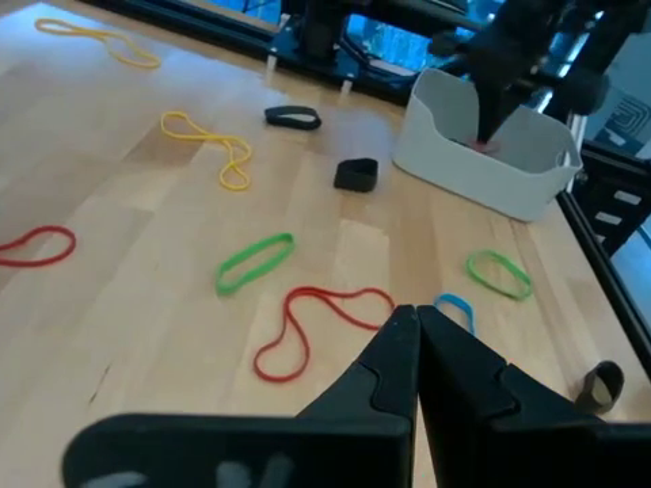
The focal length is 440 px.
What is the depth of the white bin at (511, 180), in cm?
45.5
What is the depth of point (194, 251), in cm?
31.4
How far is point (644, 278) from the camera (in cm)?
218.3
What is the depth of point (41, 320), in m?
0.241
